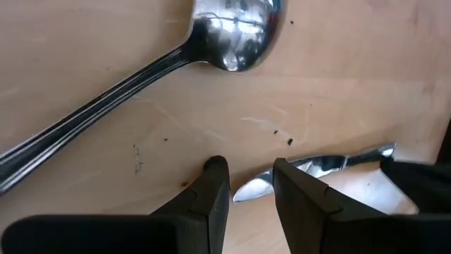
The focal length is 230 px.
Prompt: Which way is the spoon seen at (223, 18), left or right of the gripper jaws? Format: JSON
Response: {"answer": "left"}

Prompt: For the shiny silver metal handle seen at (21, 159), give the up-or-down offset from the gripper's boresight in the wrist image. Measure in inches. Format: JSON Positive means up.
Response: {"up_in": 1.0}

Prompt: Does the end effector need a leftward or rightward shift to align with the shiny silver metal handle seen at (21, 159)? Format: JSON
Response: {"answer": "left"}

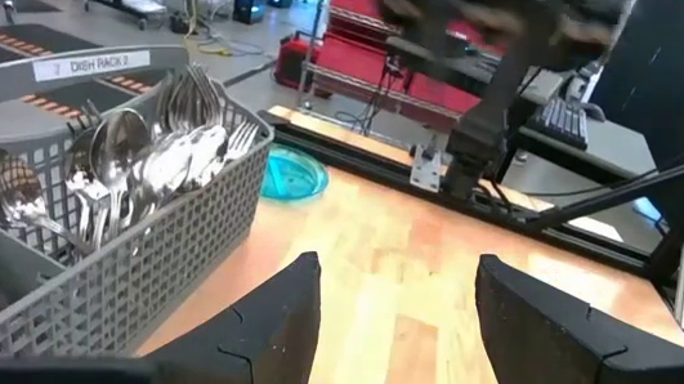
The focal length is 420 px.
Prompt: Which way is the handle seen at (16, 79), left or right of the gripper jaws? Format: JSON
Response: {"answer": "left"}

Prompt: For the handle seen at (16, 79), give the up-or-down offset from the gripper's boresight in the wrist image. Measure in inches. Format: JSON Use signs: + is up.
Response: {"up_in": 1.5}

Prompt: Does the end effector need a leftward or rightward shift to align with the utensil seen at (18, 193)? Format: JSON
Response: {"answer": "left"}

